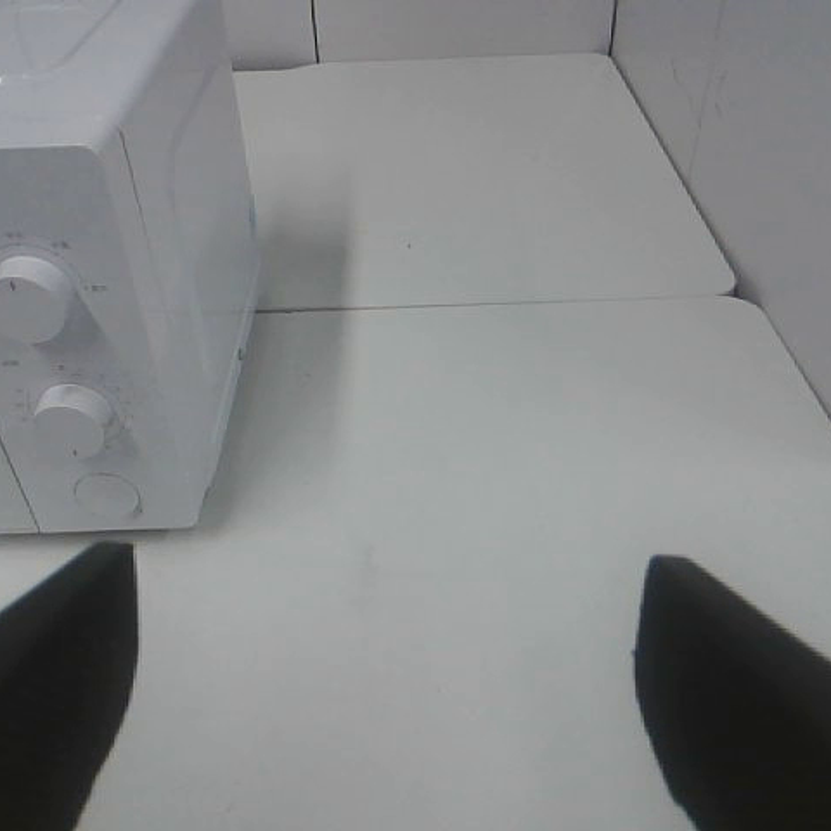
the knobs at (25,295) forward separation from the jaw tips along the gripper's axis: 28 cm
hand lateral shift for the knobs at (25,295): Left: 16 cm
